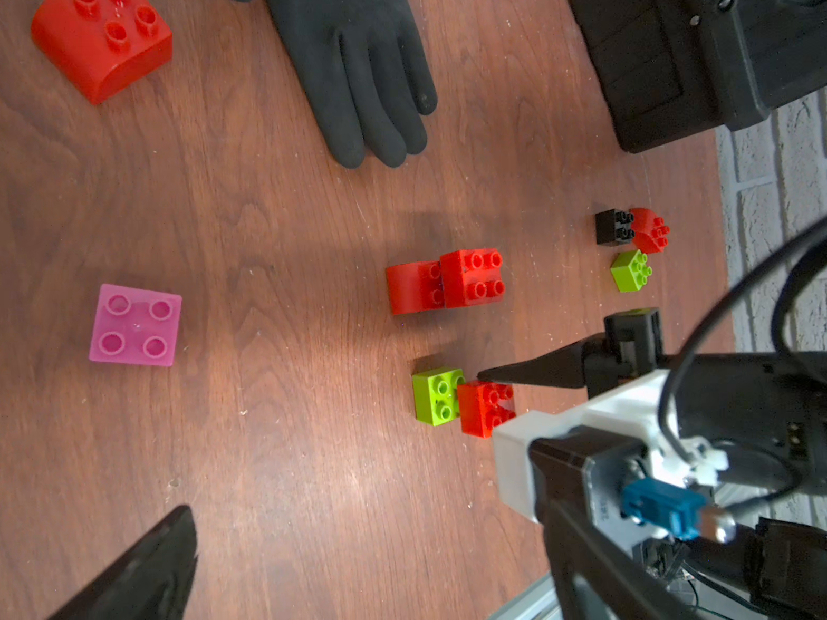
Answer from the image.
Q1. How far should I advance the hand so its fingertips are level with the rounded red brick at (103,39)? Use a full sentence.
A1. For the fingertips to be even with the rounded red brick at (103,39), the arm must advance 13.0 cm.

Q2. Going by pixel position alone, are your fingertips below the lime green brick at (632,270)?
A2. Yes.

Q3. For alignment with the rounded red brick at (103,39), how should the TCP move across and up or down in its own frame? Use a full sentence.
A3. In the tool frame, pointing the fingers straight at the rounded red brick at (103,39) calls for a shift of 12.1 cm to the left and 11.8 cm up.

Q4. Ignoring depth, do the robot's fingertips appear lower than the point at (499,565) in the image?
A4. No.

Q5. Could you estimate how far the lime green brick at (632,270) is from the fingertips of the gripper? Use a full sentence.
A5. Right now, the lime green brick at (632,270) is 41.7 cm from the gripper tips.

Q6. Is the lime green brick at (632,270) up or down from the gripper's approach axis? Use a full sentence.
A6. In the tool frame, the vertical direction toward the lime green brick at (632,270) is down.

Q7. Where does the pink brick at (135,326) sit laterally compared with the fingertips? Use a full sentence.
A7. The left-right offset of the pink brick at (135,326) with respect to the end effector is 10.8 cm to the left.

